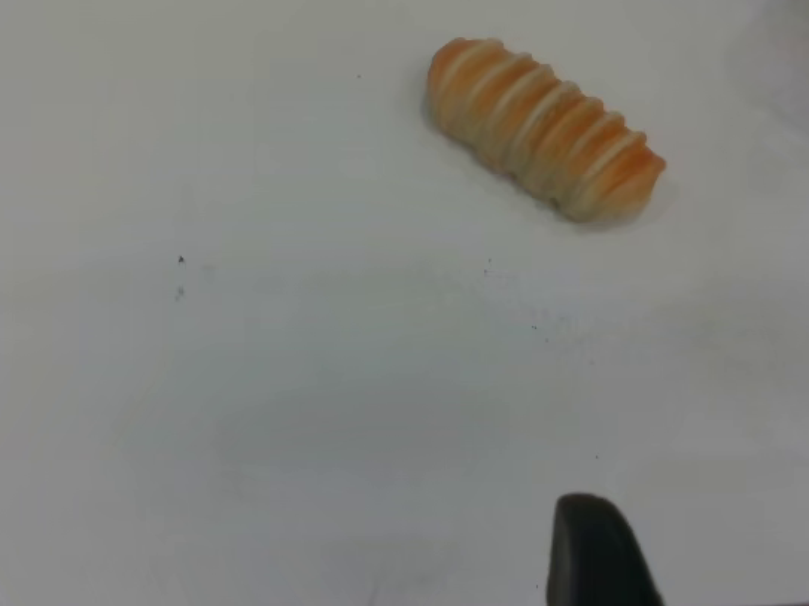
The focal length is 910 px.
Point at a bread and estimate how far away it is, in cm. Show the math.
Position in the image: (549, 136)
Endpoints: (433, 58), (644, 203)
Apparent size = √((644 − 433)² + (203 − 58)²) = 256 px
Physical size ≈ 14.6 cm
Depth = focal length × physical size ÷ apparent size = 910 × 14.6 ÷ 256 = 51.9 cm
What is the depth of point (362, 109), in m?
0.55
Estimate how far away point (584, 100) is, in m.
0.50
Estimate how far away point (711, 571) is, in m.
0.43
